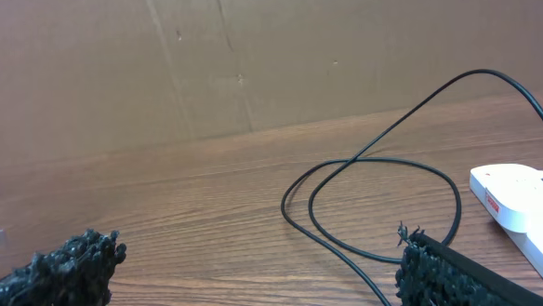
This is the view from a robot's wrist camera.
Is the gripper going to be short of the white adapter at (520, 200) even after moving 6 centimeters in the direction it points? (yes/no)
yes
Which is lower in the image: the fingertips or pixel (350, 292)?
pixel (350, 292)
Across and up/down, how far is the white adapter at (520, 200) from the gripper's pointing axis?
23.2 centimeters to the right, then 9.2 centimeters down
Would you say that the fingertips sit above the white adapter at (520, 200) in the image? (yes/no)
no
